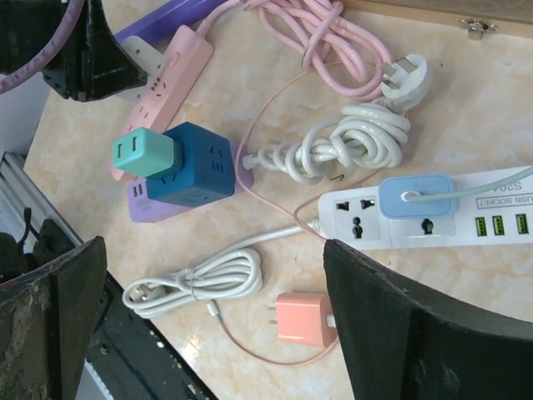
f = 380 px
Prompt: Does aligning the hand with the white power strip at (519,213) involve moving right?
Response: yes

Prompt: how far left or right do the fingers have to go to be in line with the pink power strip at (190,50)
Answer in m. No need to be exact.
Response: For the pink power strip at (190,50): 0.03 meters left.

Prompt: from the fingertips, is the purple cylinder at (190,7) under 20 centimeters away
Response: no

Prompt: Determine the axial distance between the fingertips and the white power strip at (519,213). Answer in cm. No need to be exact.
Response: 6 centimeters in the pointing direction.

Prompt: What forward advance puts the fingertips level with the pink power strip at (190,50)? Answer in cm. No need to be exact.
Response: I'd say 31 centimeters.

